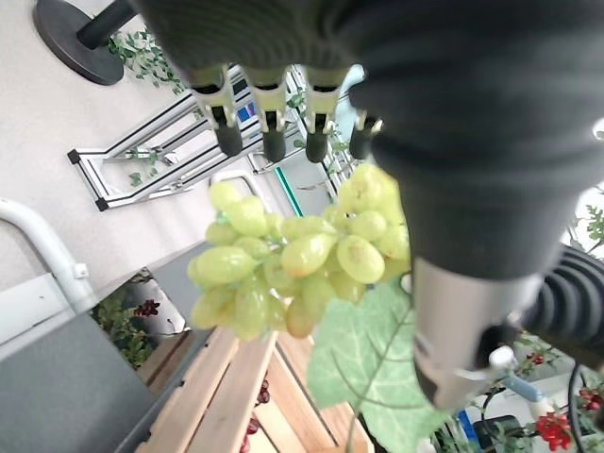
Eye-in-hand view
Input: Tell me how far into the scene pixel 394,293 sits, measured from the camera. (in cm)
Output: Approx. 16.5 cm.
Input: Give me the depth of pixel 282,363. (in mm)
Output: Approx. 552 mm.
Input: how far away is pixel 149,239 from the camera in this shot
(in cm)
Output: Approx. 102.6 cm.
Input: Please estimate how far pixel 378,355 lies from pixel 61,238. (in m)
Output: Approx. 0.956 m.
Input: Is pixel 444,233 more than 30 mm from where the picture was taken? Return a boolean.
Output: True
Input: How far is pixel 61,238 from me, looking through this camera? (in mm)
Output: Approx. 803 mm.
